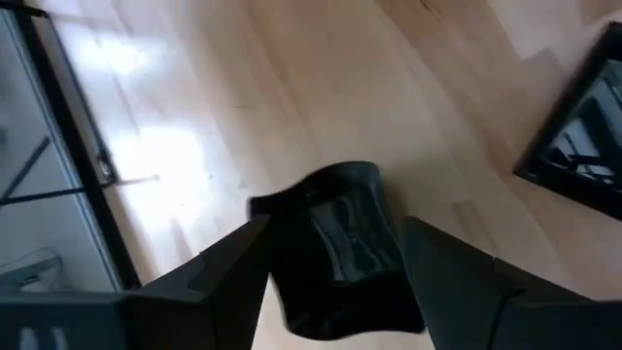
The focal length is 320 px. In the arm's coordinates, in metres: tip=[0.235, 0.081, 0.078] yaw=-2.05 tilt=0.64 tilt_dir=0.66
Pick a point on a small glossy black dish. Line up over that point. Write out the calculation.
Small glossy black dish: pixel (340, 244)
Going straight down, the gripper lands at: (411, 200)
Offset right in the picture: about -0.037 m
Offset up in the picture: about -0.027 m
Picture right, in the arm's axes = (cos(yaw), sin(yaw)) = (cos(-2.05), sin(-2.05)) = (-0.461, -0.887)
Picture up, in the arm's axes = (-sin(yaw), cos(yaw)) = (0.887, -0.461)
Move = offset right * picture right + offset up * picture up = -0.037 * (-0.461, -0.887) + (-0.027) * (0.887, -0.461) = (-0.007, 0.045) m
Target = tip + move = (0.235, 0.081) + (-0.007, 0.045) = (0.228, 0.126) m
Length of the move = sqrt((-0.007)^2 + 0.045^2) = 0.046 m
Lined up to begin with (within 0.02 m)? 0.046 >= 0.02, so no
